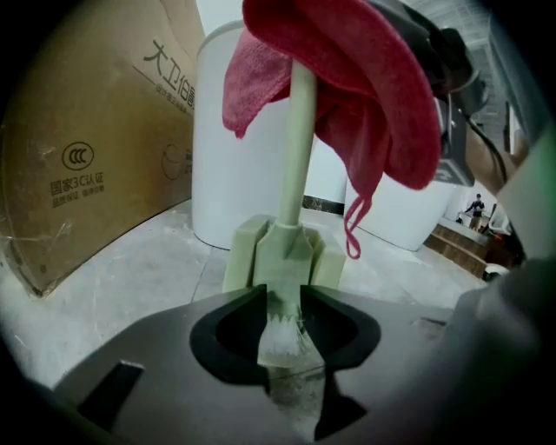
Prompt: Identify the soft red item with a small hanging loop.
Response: It is a cloth.

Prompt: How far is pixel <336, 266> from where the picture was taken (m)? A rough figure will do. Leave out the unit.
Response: 0.11

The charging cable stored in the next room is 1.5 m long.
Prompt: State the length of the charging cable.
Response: The charging cable is 1.5 m long.

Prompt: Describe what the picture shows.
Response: A fisheye view from a gripper shows a pale green brush-like tool with a red cloth above it, with a cardboard box and white rounded objects on a light grey surface.

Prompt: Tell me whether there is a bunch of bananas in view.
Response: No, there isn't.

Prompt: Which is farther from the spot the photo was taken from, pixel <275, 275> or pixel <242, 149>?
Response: pixel <242, 149>

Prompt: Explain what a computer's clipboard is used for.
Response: It temporarily holds copied or cut data so that it can be pasted elsewhere.

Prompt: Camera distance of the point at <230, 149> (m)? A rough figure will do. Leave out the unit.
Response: 0.18

